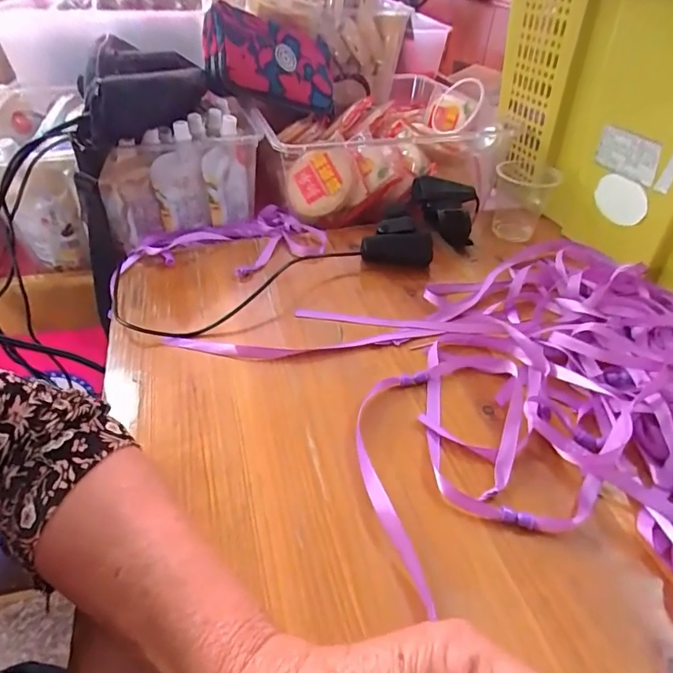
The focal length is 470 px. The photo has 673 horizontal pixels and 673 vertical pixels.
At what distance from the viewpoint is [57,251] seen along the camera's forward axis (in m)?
0.54

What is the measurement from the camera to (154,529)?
214 millimetres

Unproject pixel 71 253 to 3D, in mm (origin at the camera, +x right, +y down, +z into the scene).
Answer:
(-302, -94, 539)

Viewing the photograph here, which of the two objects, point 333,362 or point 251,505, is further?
point 333,362

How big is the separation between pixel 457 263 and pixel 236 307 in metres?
0.24

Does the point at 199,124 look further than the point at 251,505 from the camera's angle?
Yes

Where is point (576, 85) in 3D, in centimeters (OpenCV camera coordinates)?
(26.0, -27.2, 51.3)

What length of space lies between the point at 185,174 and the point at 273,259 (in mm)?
157

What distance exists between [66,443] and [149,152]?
1.210 feet

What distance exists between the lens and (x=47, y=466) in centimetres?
23.0

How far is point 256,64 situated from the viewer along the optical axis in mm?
609

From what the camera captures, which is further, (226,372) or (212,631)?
(226,372)

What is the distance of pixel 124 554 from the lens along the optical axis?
7.90 inches

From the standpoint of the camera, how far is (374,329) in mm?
409

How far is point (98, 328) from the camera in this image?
544 millimetres

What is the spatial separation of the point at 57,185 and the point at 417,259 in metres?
0.38

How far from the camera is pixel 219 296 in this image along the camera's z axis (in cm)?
44.0

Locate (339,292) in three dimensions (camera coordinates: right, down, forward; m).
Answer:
(0.003, -0.044, 0.474)

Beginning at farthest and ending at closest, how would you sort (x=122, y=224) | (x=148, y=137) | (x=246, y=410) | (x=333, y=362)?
(x=122, y=224) → (x=148, y=137) → (x=333, y=362) → (x=246, y=410)

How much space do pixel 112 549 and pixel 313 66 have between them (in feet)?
2.21

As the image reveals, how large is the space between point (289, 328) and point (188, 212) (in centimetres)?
23.0

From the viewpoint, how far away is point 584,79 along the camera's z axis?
0.51 meters

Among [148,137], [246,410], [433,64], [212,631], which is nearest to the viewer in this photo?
[212,631]
